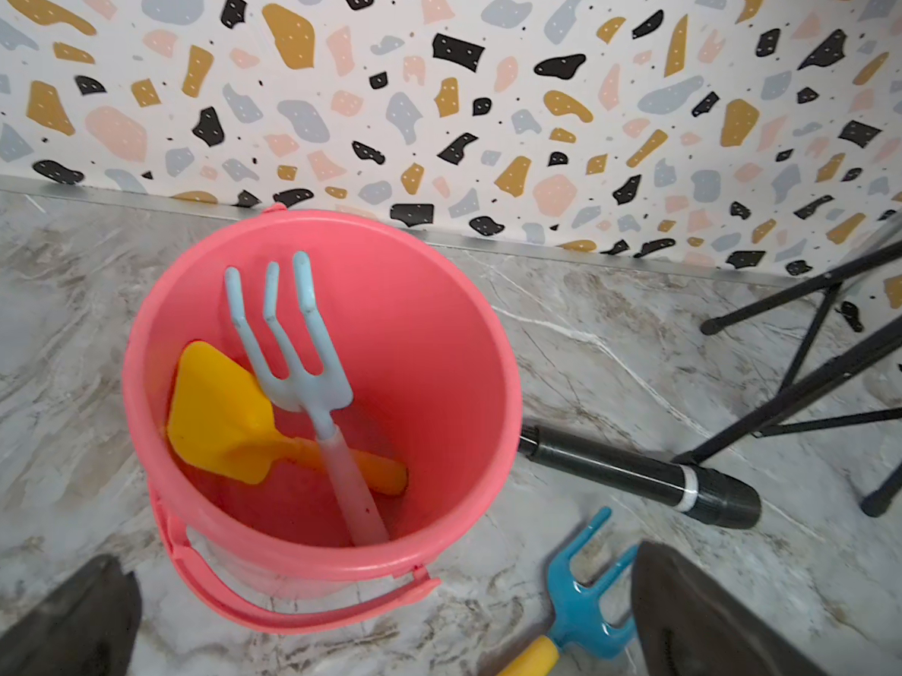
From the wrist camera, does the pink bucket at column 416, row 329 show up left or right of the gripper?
right

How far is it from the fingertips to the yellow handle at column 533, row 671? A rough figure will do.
335 mm

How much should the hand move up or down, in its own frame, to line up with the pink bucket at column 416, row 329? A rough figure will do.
103 mm down

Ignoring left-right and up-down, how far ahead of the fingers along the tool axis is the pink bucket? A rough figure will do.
250 mm

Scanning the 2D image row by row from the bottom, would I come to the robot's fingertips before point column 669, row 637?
no

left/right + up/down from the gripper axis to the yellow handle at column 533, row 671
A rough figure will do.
101 mm right; 288 mm down

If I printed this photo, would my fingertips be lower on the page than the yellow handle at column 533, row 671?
no

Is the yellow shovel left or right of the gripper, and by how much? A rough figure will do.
101 mm left

